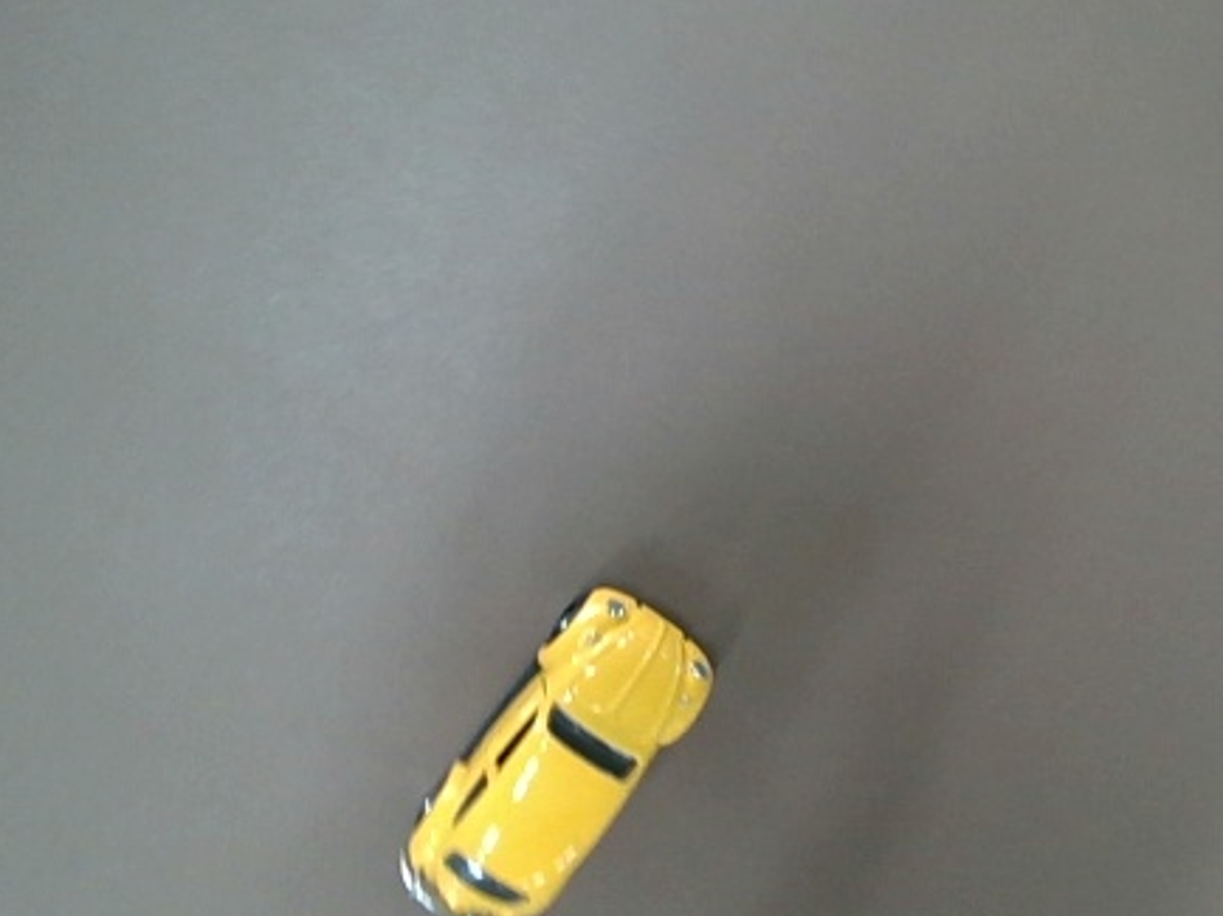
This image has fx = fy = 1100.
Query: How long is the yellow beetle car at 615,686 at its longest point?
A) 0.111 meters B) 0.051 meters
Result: A
